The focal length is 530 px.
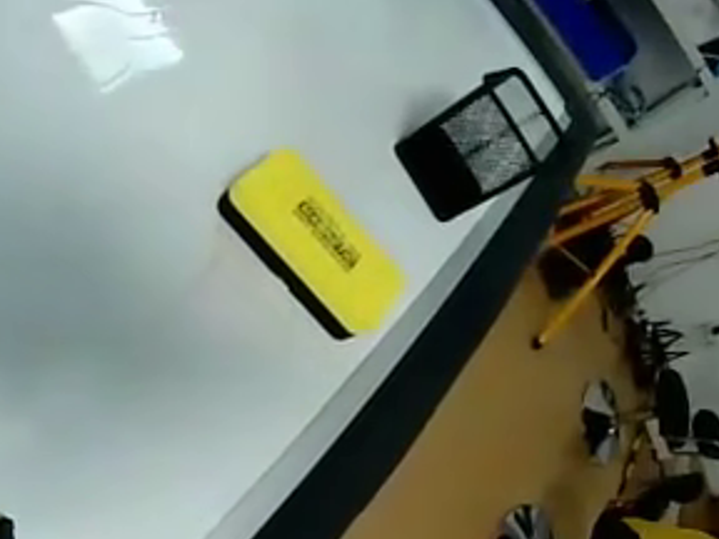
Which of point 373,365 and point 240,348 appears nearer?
point 240,348

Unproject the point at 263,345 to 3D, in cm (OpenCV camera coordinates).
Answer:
(-5.0, 4.0, 27.1)

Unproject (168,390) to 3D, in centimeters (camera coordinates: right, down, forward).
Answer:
(-8.9, 5.6, 22.9)

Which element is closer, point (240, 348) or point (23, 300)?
point (23, 300)

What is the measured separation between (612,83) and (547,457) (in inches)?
56.29

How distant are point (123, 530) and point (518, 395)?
5.456ft

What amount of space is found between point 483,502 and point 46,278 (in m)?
1.49

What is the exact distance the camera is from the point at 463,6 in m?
0.61

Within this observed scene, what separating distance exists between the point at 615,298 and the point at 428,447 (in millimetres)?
1570

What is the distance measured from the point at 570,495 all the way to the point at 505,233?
1.68 meters

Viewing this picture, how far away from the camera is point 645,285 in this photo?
2563 mm

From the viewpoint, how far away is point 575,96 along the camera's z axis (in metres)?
0.76

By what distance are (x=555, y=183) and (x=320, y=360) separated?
41.1 centimetres

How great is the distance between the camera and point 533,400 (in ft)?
5.72

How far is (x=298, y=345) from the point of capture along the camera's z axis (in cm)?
28.4

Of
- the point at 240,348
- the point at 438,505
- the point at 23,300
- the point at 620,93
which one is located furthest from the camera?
the point at 620,93

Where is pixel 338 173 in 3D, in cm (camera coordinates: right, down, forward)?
(-1.4, -6.5, 35.0)

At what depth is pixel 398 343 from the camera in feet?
1.09

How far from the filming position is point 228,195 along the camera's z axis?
0.29 metres

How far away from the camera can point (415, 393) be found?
331mm

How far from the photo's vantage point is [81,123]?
0.24 m

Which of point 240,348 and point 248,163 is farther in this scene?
point 248,163

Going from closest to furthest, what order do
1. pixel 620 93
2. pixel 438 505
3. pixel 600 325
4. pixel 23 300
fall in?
1. pixel 23 300
2. pixel 438 505
3. pixel 620 93
4. pixel 600 325
